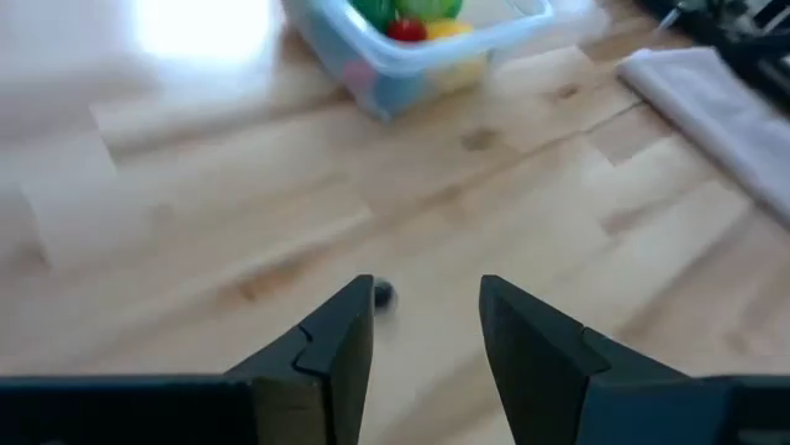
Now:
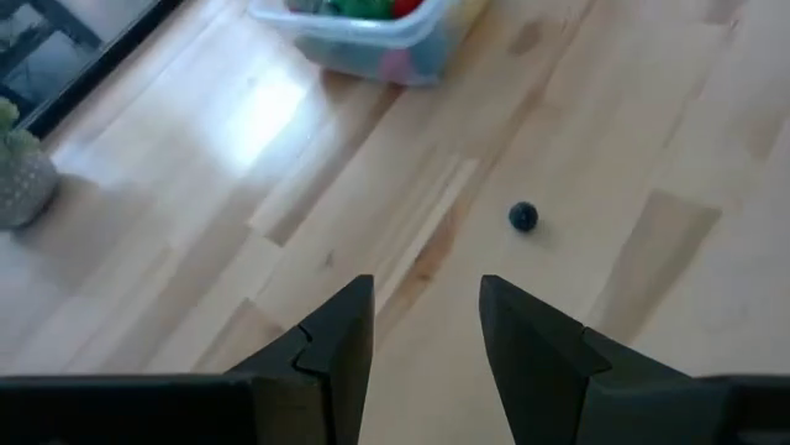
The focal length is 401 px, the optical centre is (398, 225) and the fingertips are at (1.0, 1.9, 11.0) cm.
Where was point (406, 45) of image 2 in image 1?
[380, 69]
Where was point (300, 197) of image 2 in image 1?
[177, 126]
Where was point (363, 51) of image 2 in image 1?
[338, 41]
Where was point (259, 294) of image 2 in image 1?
[41, 194]
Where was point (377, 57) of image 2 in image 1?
[347, 57]
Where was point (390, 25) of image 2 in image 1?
[378, 39]
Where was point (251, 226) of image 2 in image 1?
[95, 121]
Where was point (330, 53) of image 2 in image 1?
[306, 16]
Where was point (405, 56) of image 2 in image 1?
[373, 77]
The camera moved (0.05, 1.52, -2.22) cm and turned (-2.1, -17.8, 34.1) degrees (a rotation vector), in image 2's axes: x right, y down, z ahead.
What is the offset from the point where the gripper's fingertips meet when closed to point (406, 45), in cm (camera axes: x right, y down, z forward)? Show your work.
Same point in image 1: (380, 69)
Lens distortion: small
Without the rotation = (380, 69) rotated by (2.1, 17.8, -34.1) degrees = (408, 54)
Disparity in y = 54 - 45 = 9 px, too small to triangulate
Depth: about 24.8 cm
Right of the camera = (x - centre x) * depth / focal length = (406 - 398) * 24.8 / 401 = 0.5 cm
Down from the camera = (y - centre y) * depth / focal length = (45 - 225) * 24.8 / 401 = -11.1 cm
From the fingertips = (right, down, depth) - fingertips = (0.5, -11.1, 24.8) - (1.0, 1.9, 11.0) = (-0.5, -13.0, 13.8) cm
Between the fingers? no
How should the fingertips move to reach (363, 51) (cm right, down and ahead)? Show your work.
Same point in image 1: (338, 41)
Lens distortion: small
Without the rotation = (338, 41) rotated by (2.1, 17.8, -34.1) degrees = (361, 60)
Disparity in y = 60 - 51 = 9 px, too small to triangulate
Depth: about 29.1 cm
Right of the camera = (x - centre x) * depth / focal length = (363 - 398) * 29.1 / 401 = -2.5 cm
Down from the camera = (y - centre y) * depth / focal length = (51 - 225) * 29.1 / 401 = -12.6 cm
From the fingertips = (right, down, depth) - fingertips = (-2.5, -12.6, 29.1) - (1.0, 1.9, 11.0) = (-3.5, -14.5, 18.1) cm
Between the fingers? no
